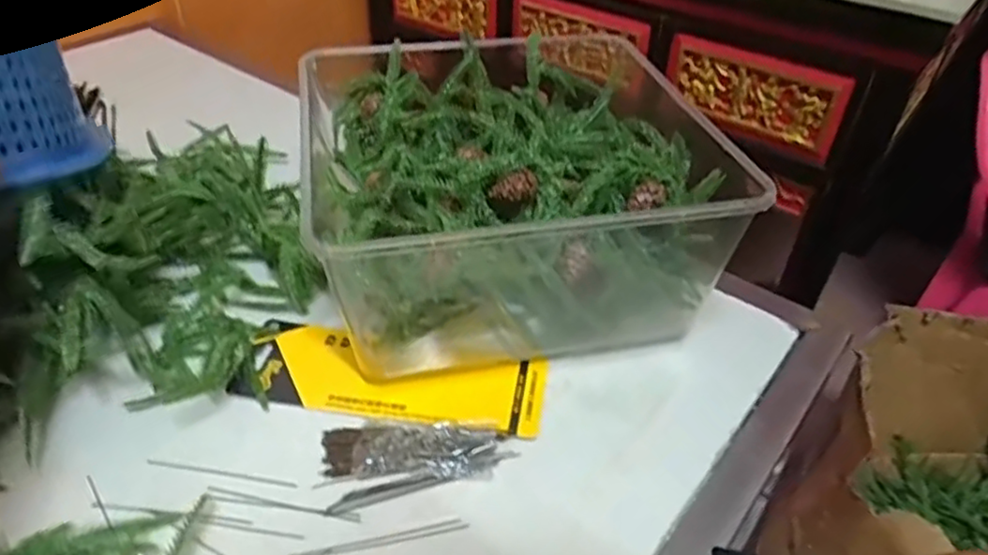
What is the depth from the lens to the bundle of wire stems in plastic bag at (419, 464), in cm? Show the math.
Edges: (319, 484), (502, 439)
Physical size across the view ≈ 12.4 cm
Size in the image = sqrt((502 - 319)^2 + (484 - 439)^2) = 188 px
Focal length ≈ 680 px
Distance = focal length * physical size / size in the image = 680 * 12.4 / 188 = 44.9 cm
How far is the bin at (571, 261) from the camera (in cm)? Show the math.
Edges: (301, 198), (776, 198)
Physical size across the view ≈ 38.3 cm
Size in the image = 776 - 301 = 475 px
Distance = focal length * physical size / size in the image = 680 * 38.3 / 475 = 54.8 cm
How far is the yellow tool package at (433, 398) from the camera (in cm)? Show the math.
Edges: (263, 359), (543, 402)
Physical size across the view ≈ 20.7 cm
Size in the image = sqrt((543 - 263)^2 + (402 - 359)^2) = 283 px
Distance = focal length * physical size / size in the image = 680 * 20.7 / 283 = 49.7 cm
